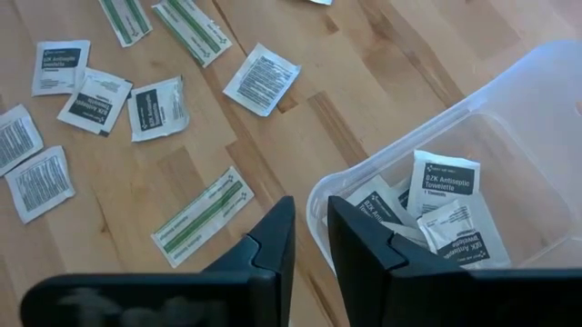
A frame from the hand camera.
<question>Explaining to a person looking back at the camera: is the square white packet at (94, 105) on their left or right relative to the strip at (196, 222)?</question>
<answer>right</answer>
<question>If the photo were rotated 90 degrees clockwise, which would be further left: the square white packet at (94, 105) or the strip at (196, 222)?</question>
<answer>the strip</answer>
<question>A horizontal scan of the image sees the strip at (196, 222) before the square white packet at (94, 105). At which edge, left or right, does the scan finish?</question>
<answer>left</answer>
